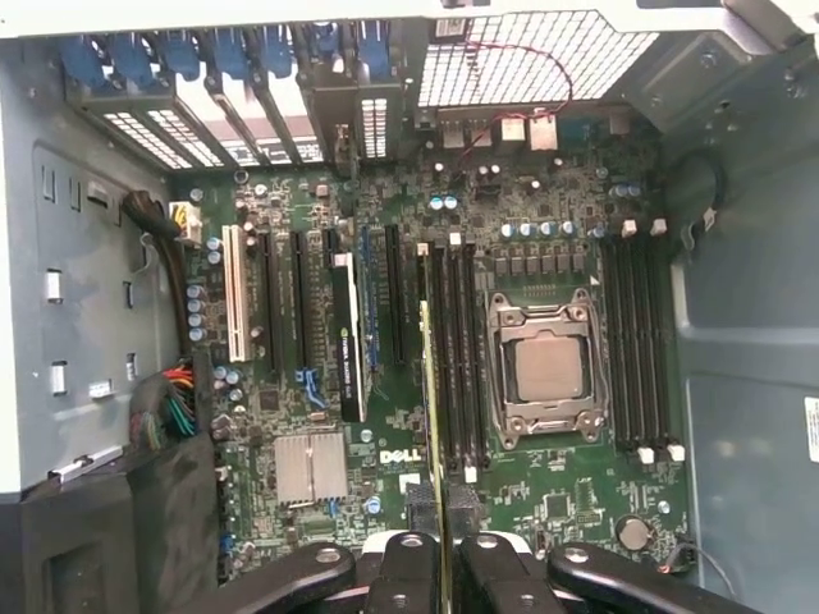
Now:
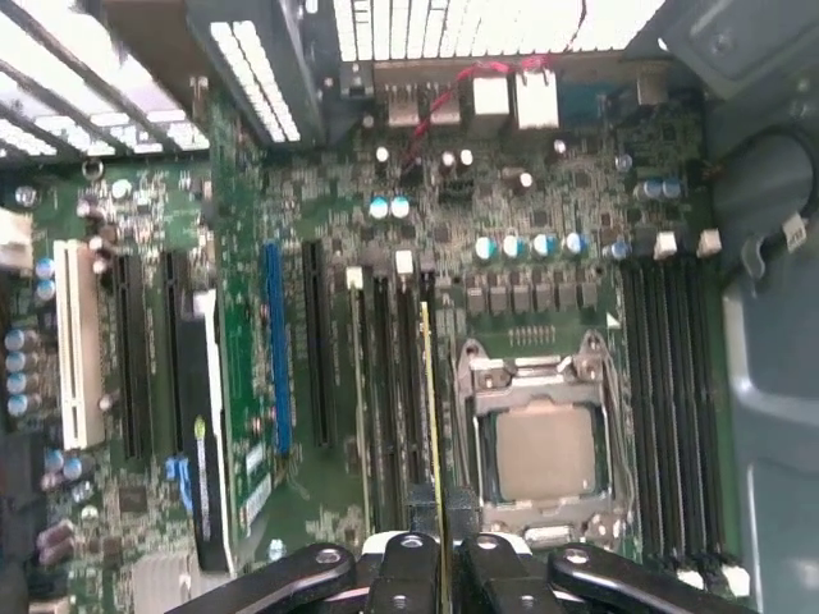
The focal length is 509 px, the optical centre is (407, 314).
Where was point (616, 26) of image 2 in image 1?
[593, 85]
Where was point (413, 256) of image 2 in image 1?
[461, 236]
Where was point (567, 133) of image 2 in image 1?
[563, 153]
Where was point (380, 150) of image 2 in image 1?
[437, 164]
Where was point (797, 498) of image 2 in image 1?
[713, 392]
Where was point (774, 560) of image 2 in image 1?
[704, 443]
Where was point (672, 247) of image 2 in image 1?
[633, 229]
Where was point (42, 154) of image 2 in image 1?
[214, 165]
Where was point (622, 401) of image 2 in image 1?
[601, 335]
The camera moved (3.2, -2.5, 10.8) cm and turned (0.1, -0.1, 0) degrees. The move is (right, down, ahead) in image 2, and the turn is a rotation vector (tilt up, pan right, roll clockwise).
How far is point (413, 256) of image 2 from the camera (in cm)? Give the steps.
Same point in image 1: (461, 236)
Lens distortion: small
Without the rotation = (461, 236) rotated by (-0.1, 0.1, 0) degrees = (462, 237)
Shift in x = 462 - 413 = 49 px
Pixels from centre = 462 - 407 = 55 px
Depth = (focal length * move right - pixels from centre * move ahead) / shift = (509 * 3.2 - 55 * 10.8) / 49 = (1628.8 - 594) / 49 = 1034.8 / 49 = 21.1 cm
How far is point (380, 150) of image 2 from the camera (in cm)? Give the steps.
Same point in image 1: (437, 164)
Lens distortion: small
Without the rotation = (437, 164) rotated by (-0.1, 0.1, 0) degrees = (438, 165)
Shift in x = 438 - 380 = 58 px
Pixels from centre = 438 - 407 = 31 px
Depth = (focal length * move right - pixels from centre * move ahead) / shift = (509 * 3.2 - 31 * 10.8) / 58 = (1628.8 - 334.8) / 58 = 1294 / 58 = 22.3 cm
